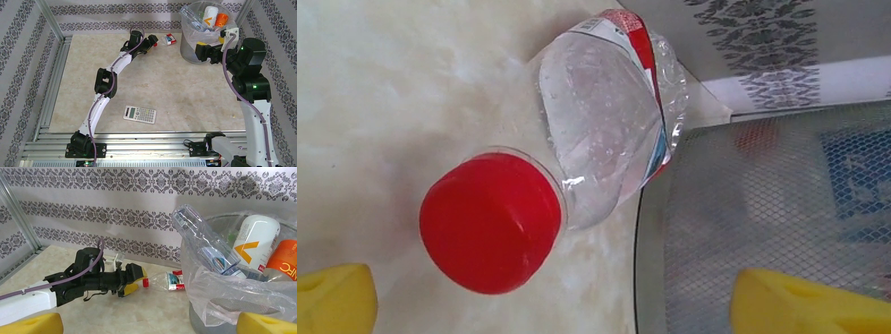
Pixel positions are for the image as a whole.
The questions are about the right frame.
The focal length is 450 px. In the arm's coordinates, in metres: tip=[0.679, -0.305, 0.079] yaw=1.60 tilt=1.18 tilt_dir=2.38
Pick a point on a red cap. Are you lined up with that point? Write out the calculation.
Red cap: at (491, 221)
Going straight down, the gripper lands at: (488, 284)
Gap right in the image ~ -0.006 m
Gap up in the image ~ 0.014 m
Image right, in the arm's axes = (cos(yaw), sin(yaw)) = (cos(1.60), sin(1.60)) = (-0.029, 1.000)
Image up, in the arm's axes = (-sin(yaw), cos(yaw)) = (-1.000, -0.029)
Move = gap right * image right + gap up * image up = -0.006 * (-0.029, 1.000) + 0.014 * (-1.000, -0.029) = (-0.014, -0.006) m
New position = tip + move = (0.679, -0.305) + (-0.014, -0.006) = (0.665, -0.311) m
Length of the move = sqrt((-0.014)**2 + (-0.006)**2) = 0.015 m
Lined up (within 0.02 m)? 0.015 < 0.02, so yes
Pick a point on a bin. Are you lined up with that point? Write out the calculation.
Bin: at (761, 235)
Going straight down, the gripper lands at: (488, 284)
Gap right in the image ~ 0.172 m
Gap up in the image ~ 0.013 m
Image right, in the arm's axes = (cos(yaw), sin(yaw)) = (cos(1.60), sin(1.60)) = (-0.029, 1.000)
Image up, in the arm's axes = (-sin(yaw), cos(yaw)) = (-1.000, -0.029)
Move = gap right * image right + gap up * image up = 0.172 * (-0.029, 1.000) + 0.013 * (-1.000, -0.029) = (-0.018, 0.172) m
New position = tip + move = (0.679, -0.305) + (-0.018, 0.172) = (0.661, -0.133) m
Length of the move = sqrt((-0.018)**2 + 0.172**2) = 0.173 m
Lined up (within 0.02 m)? 0.173 >= 0.02, so no
